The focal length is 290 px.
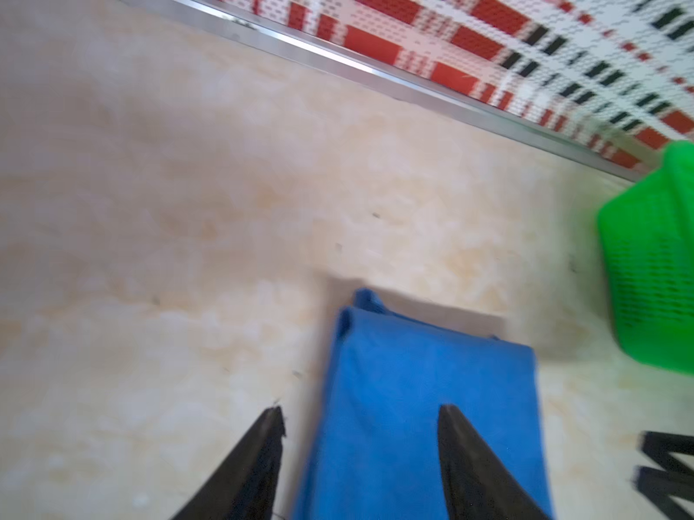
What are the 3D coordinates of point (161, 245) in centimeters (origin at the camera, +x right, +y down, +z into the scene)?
(-12.3, -0.9, 20.0)

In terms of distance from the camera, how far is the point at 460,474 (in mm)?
74

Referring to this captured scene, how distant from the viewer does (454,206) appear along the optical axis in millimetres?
301

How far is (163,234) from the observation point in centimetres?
20.2

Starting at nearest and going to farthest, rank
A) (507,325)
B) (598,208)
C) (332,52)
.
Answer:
(507,325) < (332,52) < (598,208)

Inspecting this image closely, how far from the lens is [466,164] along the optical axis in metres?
0.32

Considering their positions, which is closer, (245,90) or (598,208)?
(245,90)

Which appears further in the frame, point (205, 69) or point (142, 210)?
point (205, 69)

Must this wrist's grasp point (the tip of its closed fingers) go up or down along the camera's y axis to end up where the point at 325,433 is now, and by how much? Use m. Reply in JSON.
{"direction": "down", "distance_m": 0.049}

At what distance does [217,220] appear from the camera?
21.7 centimetres

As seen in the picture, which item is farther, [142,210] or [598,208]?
[598,208]

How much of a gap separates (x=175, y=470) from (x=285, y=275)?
0.413 feet

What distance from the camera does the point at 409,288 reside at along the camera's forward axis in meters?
0.26

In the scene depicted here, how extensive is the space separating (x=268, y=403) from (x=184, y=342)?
0.07 metres

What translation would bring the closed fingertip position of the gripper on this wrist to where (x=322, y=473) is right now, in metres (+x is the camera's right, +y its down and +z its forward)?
(-0.018, 0.067, 0.080)

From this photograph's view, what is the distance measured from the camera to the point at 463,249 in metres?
0.29

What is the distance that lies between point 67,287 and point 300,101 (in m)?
0.21

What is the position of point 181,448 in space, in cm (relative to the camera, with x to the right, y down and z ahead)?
(-9.7, 10.4, 17.7)

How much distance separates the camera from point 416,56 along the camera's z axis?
1.139 ft

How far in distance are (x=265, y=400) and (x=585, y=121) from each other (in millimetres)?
556

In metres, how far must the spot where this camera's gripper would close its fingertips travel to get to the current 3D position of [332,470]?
0.11

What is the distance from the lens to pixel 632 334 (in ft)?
1.04

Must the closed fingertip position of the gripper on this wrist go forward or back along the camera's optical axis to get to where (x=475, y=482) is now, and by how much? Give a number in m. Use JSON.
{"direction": "back", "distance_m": 0.029}

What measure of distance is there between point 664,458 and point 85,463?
14.04 inches

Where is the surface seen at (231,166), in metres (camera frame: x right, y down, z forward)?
(-0.089, -0.068, 0.231)

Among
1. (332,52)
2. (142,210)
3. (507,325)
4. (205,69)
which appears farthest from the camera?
(332,52)

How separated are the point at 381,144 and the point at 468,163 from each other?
0.11m
